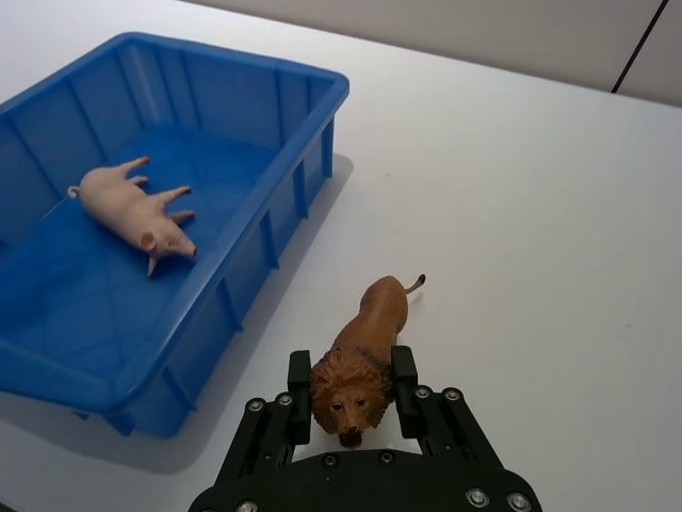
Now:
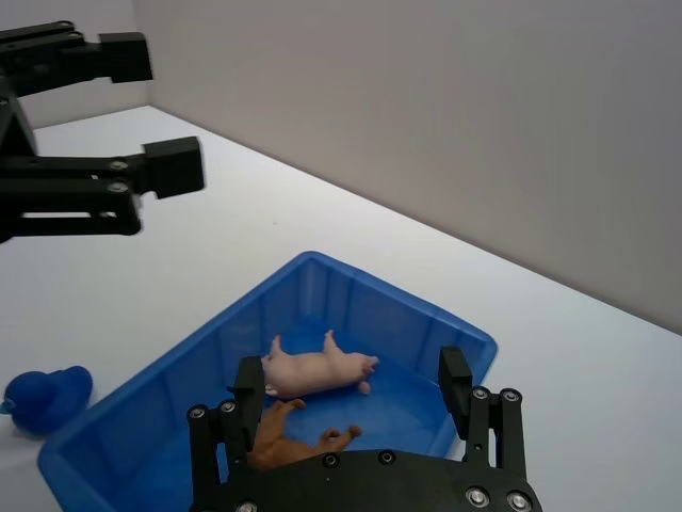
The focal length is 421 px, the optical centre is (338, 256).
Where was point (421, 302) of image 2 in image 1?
[262, 56]
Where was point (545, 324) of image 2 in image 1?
[424, 87]
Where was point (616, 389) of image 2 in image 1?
[495, 127]
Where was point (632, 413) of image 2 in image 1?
[509, 143]
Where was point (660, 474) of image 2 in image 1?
[532, 184]
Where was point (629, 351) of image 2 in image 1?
[509, 94]
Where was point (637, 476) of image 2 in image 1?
[511, 190]
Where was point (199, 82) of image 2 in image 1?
out of view
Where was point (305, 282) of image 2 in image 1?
[134, 74]
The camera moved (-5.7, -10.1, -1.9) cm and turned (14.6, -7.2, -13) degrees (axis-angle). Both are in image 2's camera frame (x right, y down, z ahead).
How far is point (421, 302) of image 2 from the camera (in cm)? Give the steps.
In image 1: (262, 56)
Lens distortion: small
With the camera's turn undone = (262, 56) rotated by (-14.6, 7.2, 13) degrees = (351, 171)
Shift in y = 171 - 302 = -131 px
Pixels from centre = 171 - 256 = -85 px
Depth = (focal length · move down - pixels from centre · move ahead) / shift = (421 · (-10.1) - (-85) · (-1.9)) / (-131) = (-4252.1 - 161.5) / (-131) = -4413.6 / (-131) = 33.7 cm
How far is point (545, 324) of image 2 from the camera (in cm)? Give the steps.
In image 1: (424, 87)
Lens distortion: small
With the camera's turn undone = (424, 87) rotated by (-14.6, 7.2, 13) degrees = (497, 226)
Shift in y = 226 - 324 = -98 px
Pixels from centre = 226 - 256 = -30 px
Depth = (focal length · move down - pixels from centre · move ahead) / shift = (421 · (-10.1) - (-30) · (-1.9)) / (-98) = (-4252.1 - 57) / (-98) = -4309.1 / (-98) = 44.0 cm
